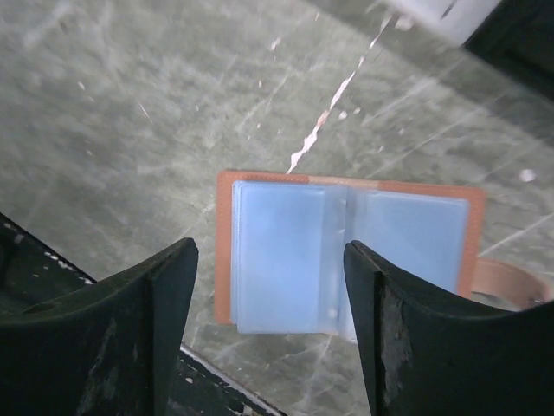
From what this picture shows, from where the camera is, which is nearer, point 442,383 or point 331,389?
point 442,383

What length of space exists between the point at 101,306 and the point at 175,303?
0.123 ft

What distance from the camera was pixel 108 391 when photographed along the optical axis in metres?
0.073

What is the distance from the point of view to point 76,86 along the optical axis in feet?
0.748

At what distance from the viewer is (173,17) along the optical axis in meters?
0.211

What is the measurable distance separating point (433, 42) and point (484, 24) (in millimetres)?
41

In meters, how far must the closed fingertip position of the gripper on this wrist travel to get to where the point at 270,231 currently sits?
0.066

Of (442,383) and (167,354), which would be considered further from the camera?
(167,354)

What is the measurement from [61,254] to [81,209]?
0.133 ft

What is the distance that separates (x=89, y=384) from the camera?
0.218 ft

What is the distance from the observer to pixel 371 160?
0.206 meters

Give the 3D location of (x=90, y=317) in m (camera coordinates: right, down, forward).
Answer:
(-0.040, 0.023, 0.071)

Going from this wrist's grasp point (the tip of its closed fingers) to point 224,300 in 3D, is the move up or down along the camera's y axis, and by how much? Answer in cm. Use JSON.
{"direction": "down", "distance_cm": 4.9}

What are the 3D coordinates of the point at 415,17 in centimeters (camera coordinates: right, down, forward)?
(6.4, -9.1, 16.3)

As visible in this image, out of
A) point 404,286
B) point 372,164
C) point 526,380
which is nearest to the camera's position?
point 526,380

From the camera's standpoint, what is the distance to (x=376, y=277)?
0.098 m

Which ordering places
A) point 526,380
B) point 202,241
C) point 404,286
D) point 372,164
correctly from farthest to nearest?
point 202,241
point 372,164
point 404,286
point 526,380

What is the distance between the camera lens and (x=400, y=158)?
0.204 metres

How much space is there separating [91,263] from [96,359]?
0.209m

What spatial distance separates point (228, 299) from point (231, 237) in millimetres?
45

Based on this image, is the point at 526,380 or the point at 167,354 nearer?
the point at 526,380

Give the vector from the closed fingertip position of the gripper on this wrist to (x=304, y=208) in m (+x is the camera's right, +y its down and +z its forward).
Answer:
(0.016, -0.015, 0.059)

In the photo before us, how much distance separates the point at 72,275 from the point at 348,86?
23.7cm

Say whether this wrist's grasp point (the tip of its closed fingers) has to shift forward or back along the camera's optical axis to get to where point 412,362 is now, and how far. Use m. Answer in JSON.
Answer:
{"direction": "back", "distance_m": 0.081}

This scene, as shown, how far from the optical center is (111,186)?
0.775ft

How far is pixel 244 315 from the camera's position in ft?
0.742

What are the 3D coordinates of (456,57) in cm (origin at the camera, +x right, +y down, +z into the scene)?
(9.8, -8.3, 19.0)
